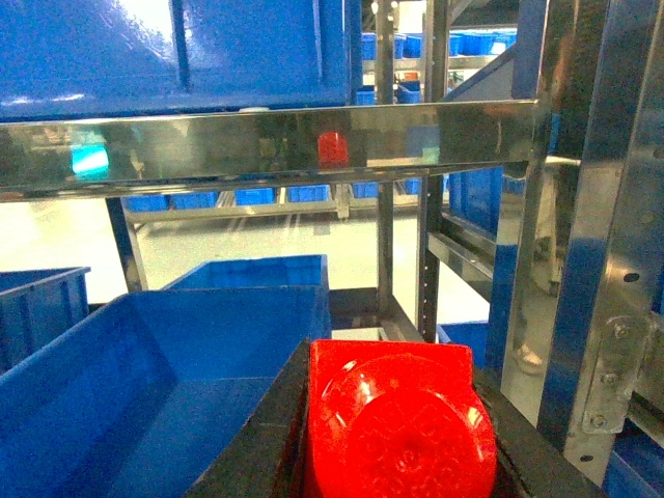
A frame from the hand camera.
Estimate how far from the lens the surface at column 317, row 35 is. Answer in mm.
293
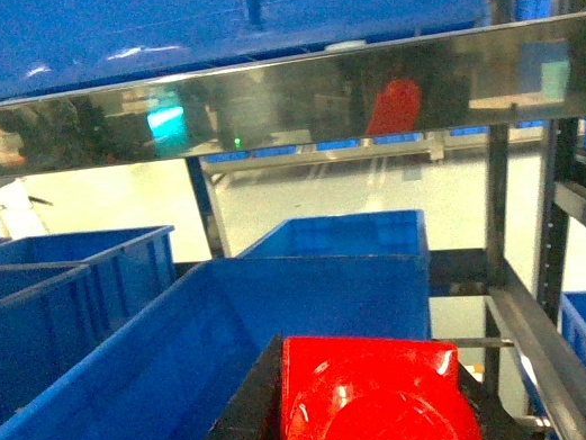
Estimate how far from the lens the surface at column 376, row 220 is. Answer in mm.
1053
